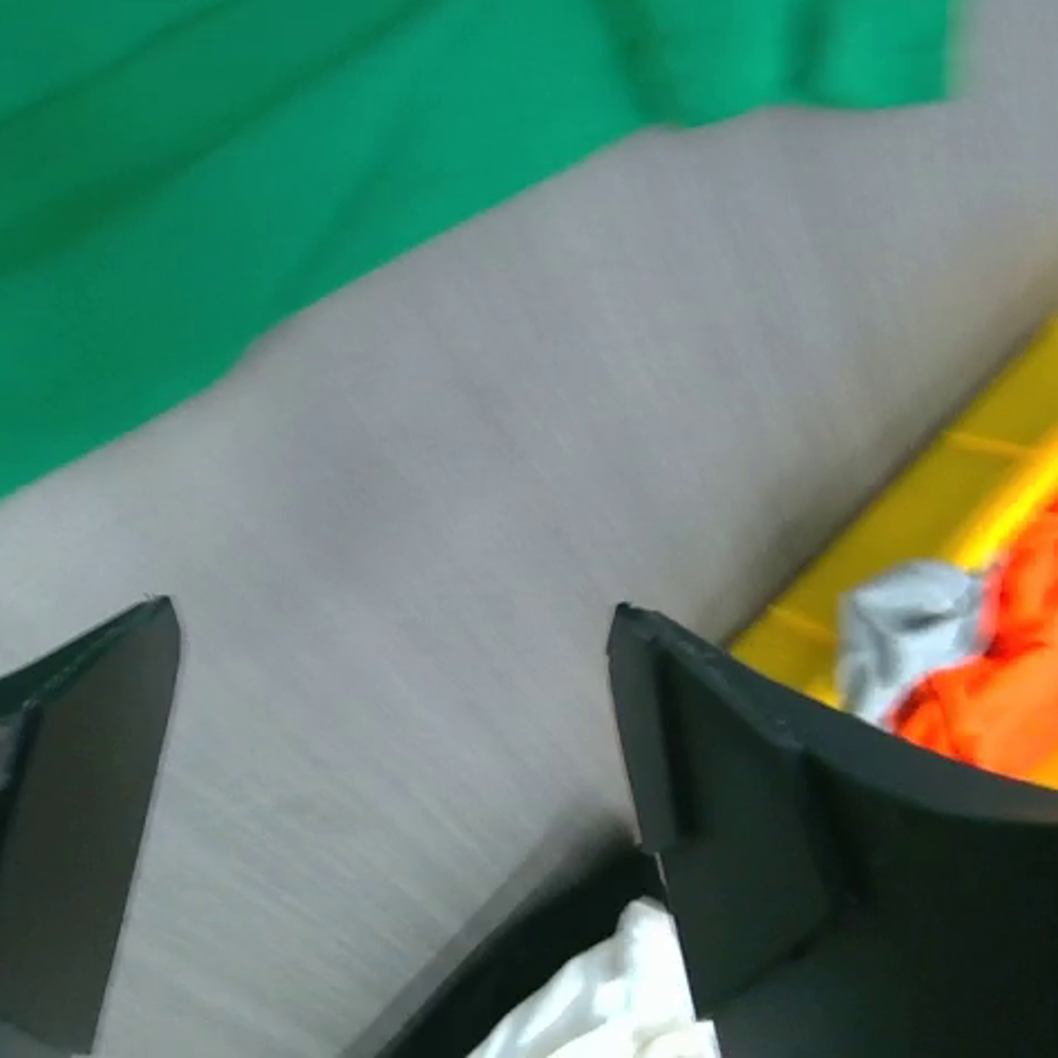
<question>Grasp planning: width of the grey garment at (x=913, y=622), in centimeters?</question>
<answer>4.0</answer>
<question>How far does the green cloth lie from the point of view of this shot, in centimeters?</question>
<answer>19.4</answer>
